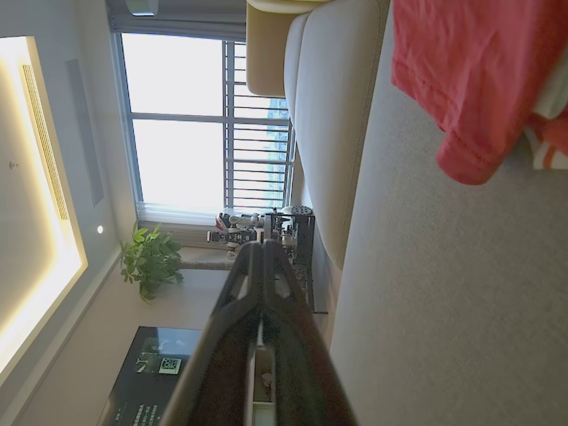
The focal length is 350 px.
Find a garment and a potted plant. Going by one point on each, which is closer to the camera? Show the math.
Garment: at (479, 42), depth ≈ 14.6 cm
Potted plant: at (150, 260), depth ≈ 380.2 cm
Compare the depths: 14.6 < 380.2
Answer: garment
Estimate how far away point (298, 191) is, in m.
4.266
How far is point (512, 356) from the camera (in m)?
0.158
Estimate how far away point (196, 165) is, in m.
4.445
